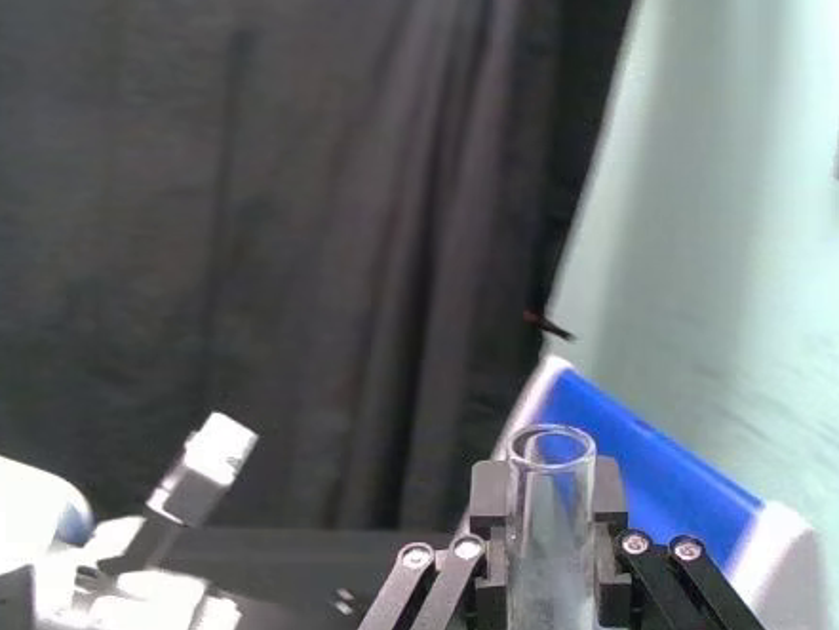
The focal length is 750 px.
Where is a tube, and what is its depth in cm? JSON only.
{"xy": [550, 535], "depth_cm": 14.4}
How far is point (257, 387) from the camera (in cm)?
126.7
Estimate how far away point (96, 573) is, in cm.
40.6
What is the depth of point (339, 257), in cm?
124.8
